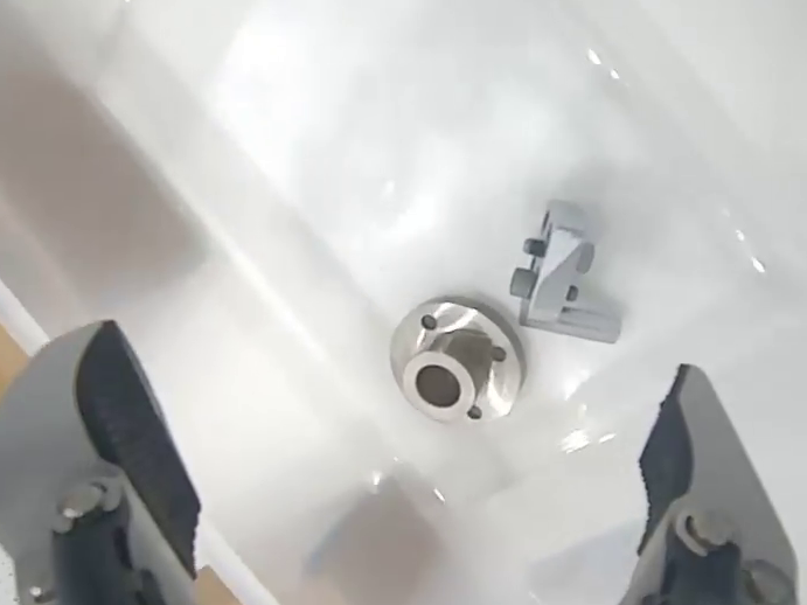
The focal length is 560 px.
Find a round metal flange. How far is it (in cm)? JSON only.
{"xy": [456, 357], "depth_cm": 20.9}
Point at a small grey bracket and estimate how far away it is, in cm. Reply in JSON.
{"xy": [568, 273], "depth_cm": 18.2}
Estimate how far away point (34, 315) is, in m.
0.200
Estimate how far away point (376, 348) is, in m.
0.239
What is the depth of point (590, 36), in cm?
16.0
